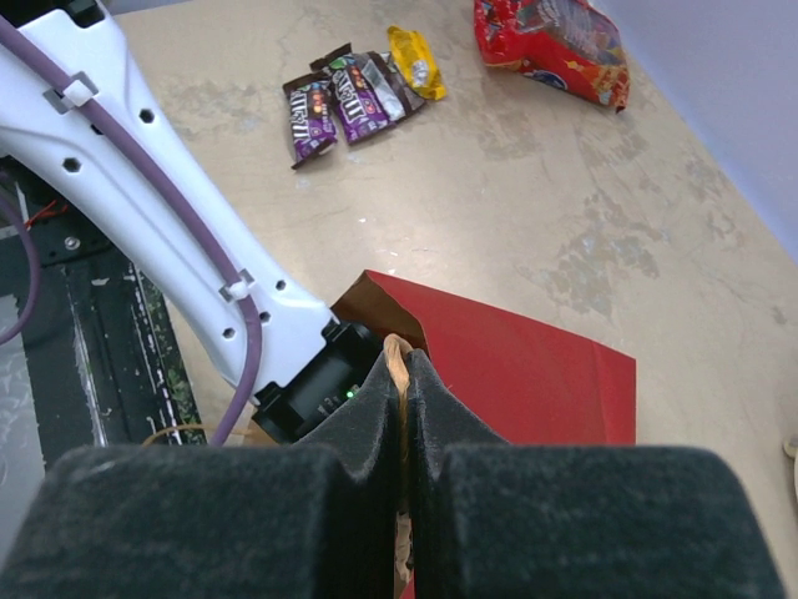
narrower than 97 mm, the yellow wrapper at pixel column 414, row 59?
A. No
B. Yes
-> B
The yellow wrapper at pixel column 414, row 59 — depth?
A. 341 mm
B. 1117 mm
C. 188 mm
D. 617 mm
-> D
